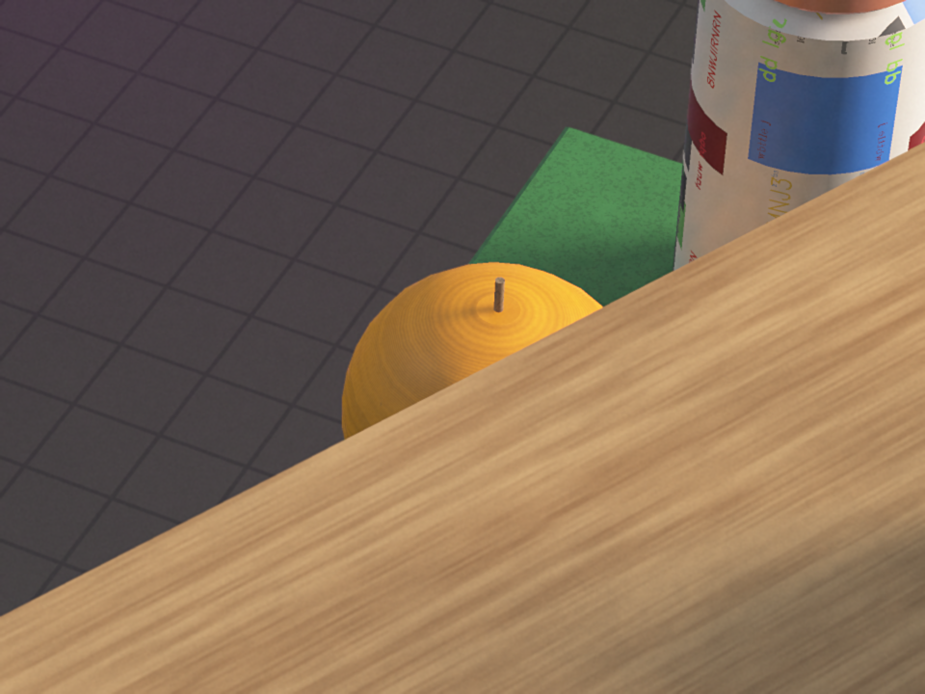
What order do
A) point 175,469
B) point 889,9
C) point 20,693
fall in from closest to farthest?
point 20,693, point 889,9, point 175,469

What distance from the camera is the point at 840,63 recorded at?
0.963 metres

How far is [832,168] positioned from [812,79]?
0.102 feet

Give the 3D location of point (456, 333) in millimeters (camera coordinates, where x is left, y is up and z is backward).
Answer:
(2, 4, -953)

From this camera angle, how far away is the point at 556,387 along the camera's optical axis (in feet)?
2.122

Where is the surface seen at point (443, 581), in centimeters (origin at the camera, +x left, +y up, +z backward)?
(0.3, -3.9, -61.2)

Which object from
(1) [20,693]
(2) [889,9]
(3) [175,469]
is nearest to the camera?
(1) [20,693]

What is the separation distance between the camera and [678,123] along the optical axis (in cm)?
216.7

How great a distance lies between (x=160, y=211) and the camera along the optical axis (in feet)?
6.875

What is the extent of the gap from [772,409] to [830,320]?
0.026 metres

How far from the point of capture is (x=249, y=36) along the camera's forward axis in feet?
7.263

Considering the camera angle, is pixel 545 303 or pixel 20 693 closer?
pixel 20 693

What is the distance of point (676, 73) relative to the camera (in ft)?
7.219

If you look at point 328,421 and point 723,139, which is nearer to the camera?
point 723,139

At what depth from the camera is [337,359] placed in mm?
2012

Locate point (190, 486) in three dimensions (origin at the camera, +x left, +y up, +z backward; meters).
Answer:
(0.143, -0.073, -1.938)

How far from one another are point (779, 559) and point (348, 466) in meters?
0.075

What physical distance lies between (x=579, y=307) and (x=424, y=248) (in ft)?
3.660

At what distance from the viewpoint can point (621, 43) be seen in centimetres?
221.9

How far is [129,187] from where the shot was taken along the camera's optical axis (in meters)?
2.110

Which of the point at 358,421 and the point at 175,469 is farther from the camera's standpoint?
the point at 175,469

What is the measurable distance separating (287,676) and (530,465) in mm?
63

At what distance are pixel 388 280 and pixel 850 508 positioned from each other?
1.437m
